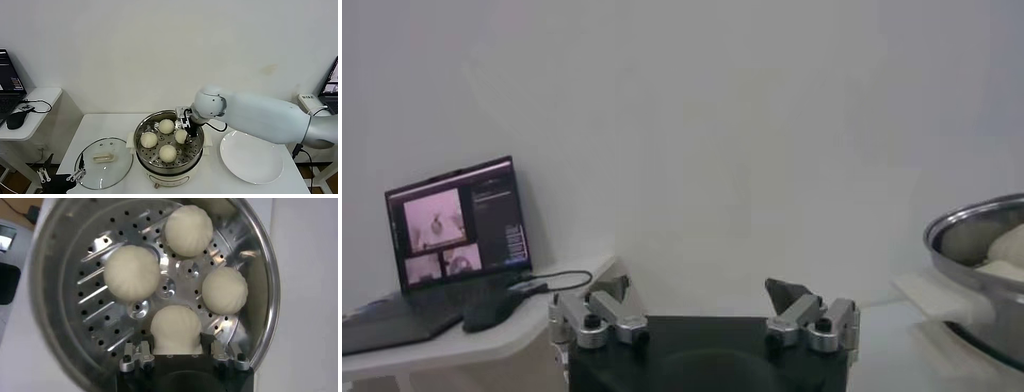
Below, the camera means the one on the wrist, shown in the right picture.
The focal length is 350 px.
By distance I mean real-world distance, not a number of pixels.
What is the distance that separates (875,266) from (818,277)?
10.7 cm

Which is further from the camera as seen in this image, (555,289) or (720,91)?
(720,91)

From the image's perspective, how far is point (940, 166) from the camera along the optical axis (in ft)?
2.027

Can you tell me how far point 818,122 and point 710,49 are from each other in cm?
24.3

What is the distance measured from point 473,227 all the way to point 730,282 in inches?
22.40

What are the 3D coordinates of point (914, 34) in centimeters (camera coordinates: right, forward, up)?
(39.4, 59.6, 28.0)

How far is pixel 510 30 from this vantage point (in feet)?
2.382

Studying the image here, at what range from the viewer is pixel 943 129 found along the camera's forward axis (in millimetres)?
609

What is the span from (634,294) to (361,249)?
0.717 m

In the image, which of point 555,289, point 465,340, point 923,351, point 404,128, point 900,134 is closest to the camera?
point 923,351

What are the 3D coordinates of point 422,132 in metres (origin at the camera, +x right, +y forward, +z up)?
(-0.601, 0.795, 0.151)

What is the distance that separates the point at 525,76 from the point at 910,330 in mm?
791

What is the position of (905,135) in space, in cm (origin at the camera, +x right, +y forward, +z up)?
(39.4, 62.1, 11.0)

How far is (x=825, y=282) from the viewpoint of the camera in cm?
67.8

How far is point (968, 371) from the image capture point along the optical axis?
0.989ft

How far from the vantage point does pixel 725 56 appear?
65.7 centimetres

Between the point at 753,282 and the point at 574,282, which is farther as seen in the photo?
the point at 753,282

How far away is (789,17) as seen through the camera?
62.8 cm

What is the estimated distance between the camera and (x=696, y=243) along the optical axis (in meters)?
0.715

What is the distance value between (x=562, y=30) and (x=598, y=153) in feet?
0.839

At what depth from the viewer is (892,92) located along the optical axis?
2.019 ft

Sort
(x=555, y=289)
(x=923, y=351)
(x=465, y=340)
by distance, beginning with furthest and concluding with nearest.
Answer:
1. (x=555, y=289)
2. (x=465, y=340)
3. (x=923, y=351)
